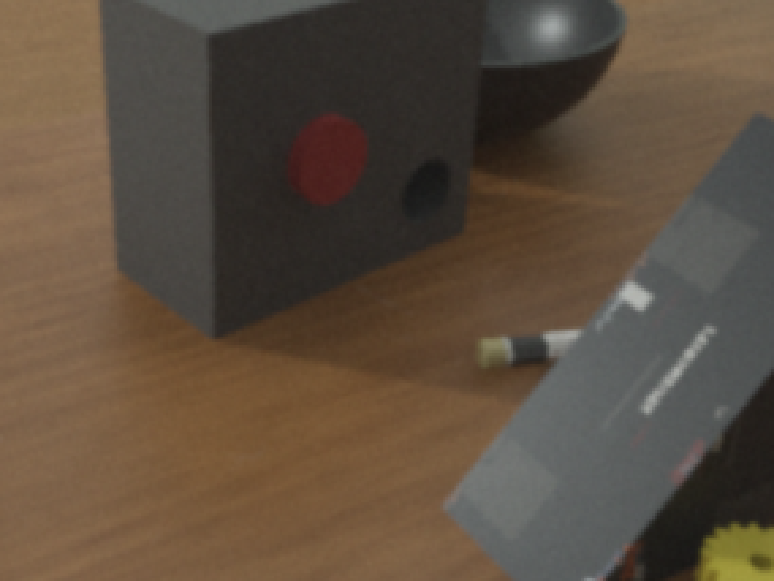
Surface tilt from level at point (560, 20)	67 degrees
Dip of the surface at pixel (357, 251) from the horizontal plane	90 degrees
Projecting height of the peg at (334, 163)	0.7 centimetres
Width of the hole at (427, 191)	2.8 centimetres
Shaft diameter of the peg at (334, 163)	3.2 centimetres
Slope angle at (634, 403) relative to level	47 degrees
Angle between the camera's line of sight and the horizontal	31 degrees
